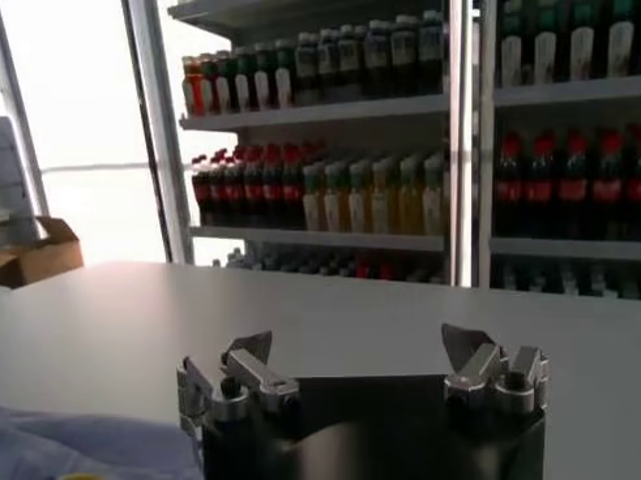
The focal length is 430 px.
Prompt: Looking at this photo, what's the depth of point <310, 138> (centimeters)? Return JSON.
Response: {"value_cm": 162.5}

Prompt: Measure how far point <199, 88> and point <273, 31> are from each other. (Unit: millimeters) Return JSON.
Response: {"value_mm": 392}

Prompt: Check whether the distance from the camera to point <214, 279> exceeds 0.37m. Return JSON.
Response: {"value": true}

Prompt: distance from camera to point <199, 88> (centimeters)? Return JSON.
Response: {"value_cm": 141.3}

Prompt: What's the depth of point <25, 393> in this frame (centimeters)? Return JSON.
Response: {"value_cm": 46.7}

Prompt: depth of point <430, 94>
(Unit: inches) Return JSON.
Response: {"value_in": 43.5}

